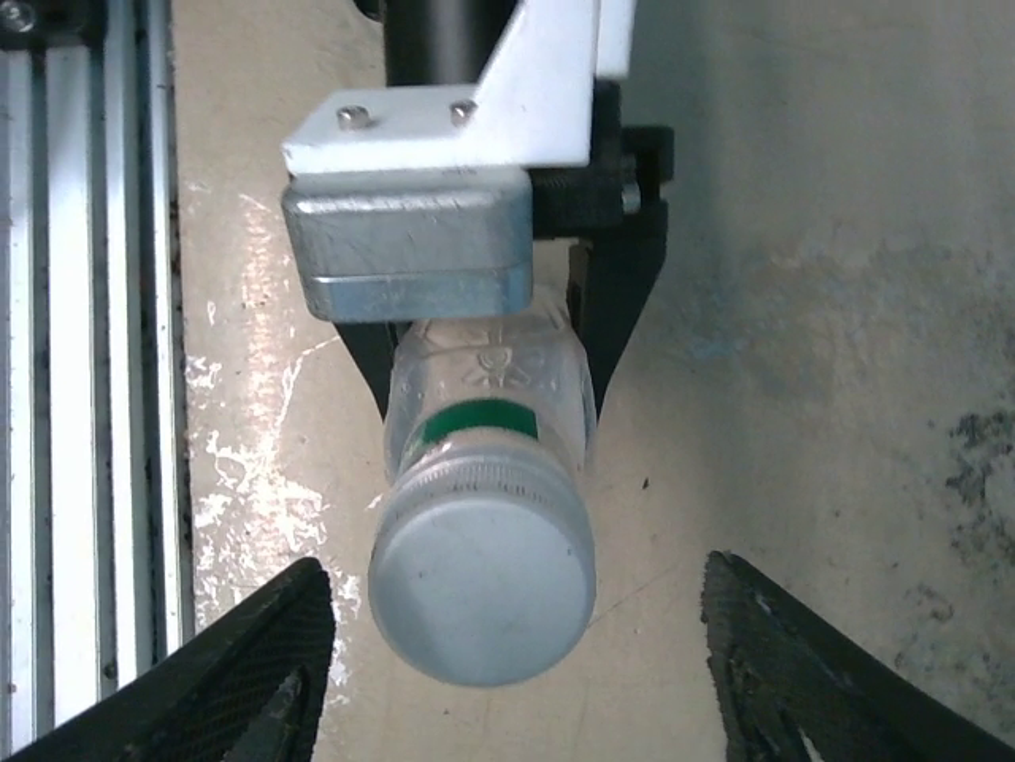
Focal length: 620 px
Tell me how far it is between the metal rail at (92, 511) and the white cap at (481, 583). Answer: about 0.277 m
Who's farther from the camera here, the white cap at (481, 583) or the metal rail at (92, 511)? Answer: the metal rail
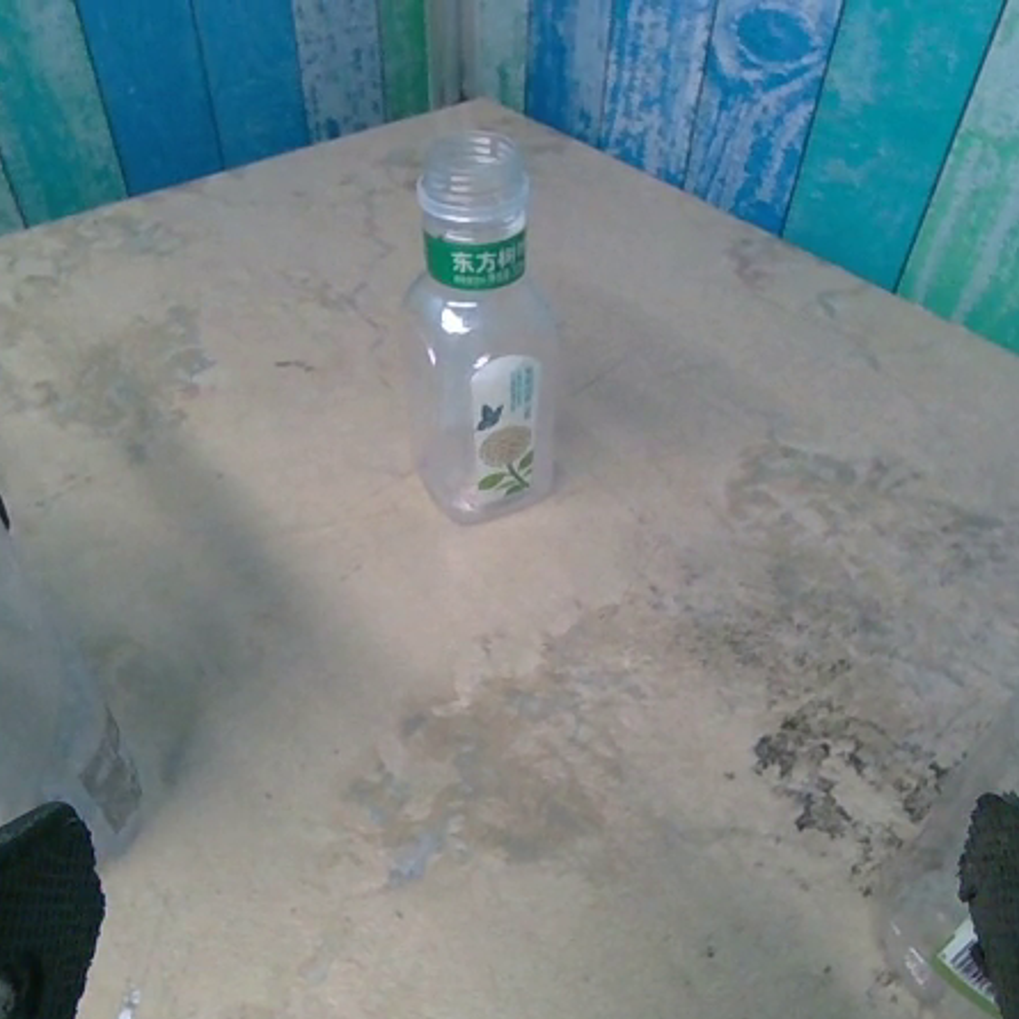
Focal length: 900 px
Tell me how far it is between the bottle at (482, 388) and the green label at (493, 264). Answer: about 0.050 m
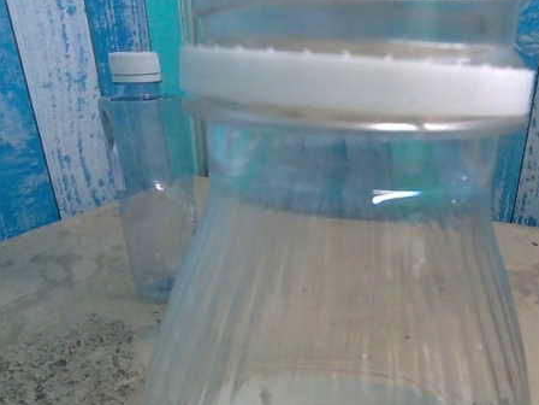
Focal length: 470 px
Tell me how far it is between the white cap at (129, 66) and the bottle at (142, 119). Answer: about 0.034 m
